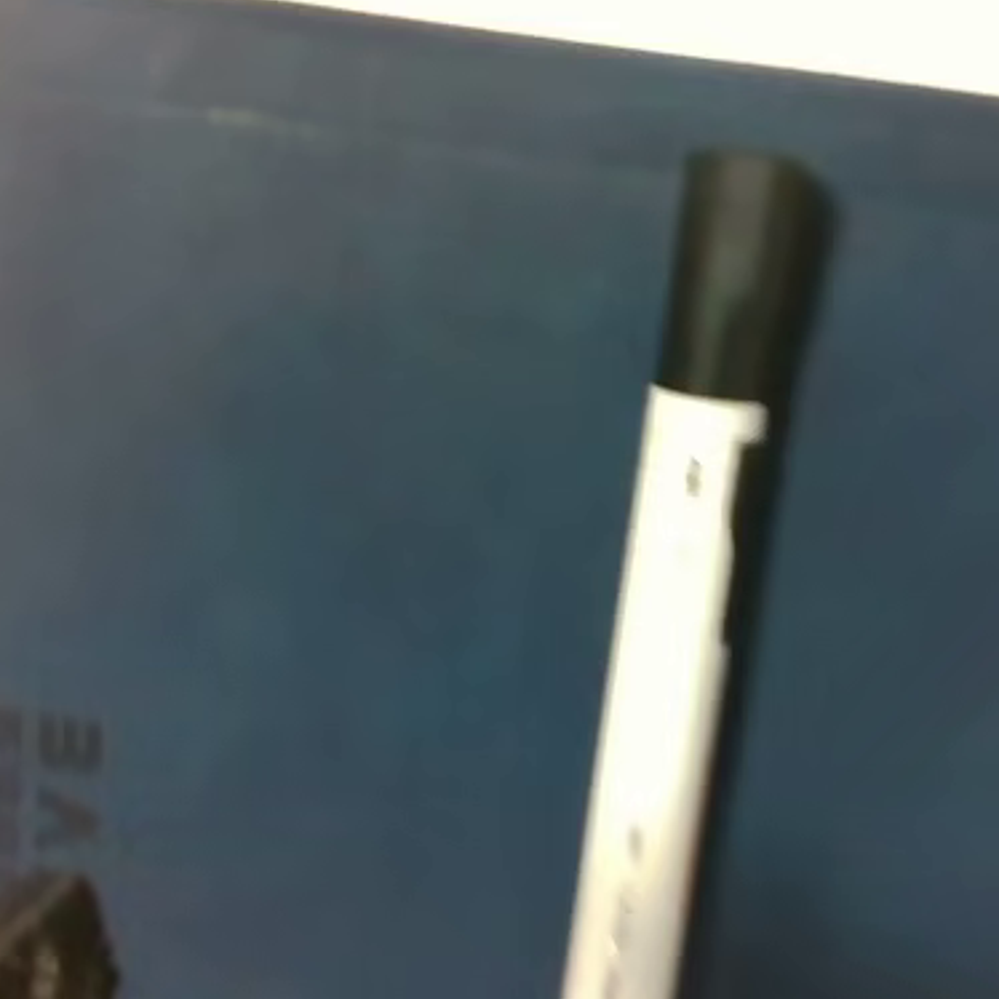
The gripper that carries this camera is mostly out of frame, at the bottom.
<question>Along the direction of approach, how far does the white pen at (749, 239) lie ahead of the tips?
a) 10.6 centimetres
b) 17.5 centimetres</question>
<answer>a</answer>
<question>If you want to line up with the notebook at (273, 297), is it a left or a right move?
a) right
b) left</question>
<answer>b</answer>
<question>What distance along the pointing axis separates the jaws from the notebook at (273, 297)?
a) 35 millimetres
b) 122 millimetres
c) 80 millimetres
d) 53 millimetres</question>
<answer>b</answer>
